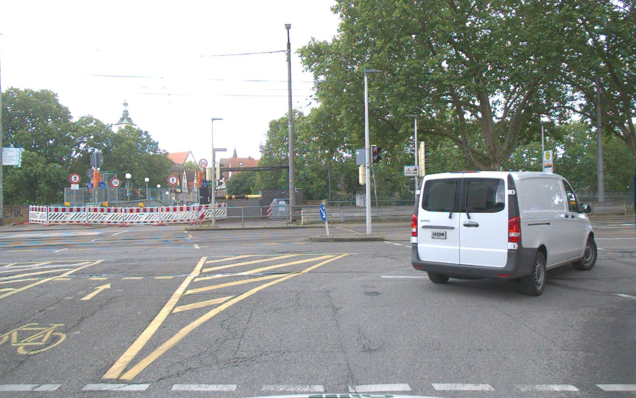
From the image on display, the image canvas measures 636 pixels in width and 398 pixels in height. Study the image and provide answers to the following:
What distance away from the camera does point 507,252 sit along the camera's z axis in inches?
302

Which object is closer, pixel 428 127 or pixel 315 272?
pixel 315 272

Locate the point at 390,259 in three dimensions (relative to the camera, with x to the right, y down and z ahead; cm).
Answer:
(156, 142, 1242)

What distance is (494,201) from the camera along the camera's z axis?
7.78 m

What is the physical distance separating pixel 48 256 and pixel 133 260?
332 cm

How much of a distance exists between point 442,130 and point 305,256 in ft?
91.4

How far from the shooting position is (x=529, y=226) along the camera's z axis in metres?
7.99

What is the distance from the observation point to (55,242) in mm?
19592

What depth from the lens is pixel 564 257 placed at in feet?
31.1

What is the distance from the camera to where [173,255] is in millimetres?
14001

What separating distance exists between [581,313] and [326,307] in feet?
11.5

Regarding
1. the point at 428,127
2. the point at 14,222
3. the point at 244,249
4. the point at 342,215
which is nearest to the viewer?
the point at 244,249

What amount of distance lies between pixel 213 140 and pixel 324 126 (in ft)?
33.1

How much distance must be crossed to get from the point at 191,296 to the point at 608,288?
6.97m

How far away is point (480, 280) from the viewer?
315 inches

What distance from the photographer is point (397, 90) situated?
1107 inches

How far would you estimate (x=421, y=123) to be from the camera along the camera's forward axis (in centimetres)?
3569

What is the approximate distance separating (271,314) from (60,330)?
8.24 ft

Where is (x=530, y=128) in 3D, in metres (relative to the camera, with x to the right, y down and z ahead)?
(14.64, -4.55, 37.79)

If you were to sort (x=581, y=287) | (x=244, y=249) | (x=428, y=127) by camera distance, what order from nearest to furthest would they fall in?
(x=581, y=287) < (x=244, y=249) < (x=428, y=127)

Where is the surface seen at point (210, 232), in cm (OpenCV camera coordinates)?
(-484, 150, 2301)

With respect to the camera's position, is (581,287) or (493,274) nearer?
(493,274)

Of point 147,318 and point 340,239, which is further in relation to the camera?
point 340,239
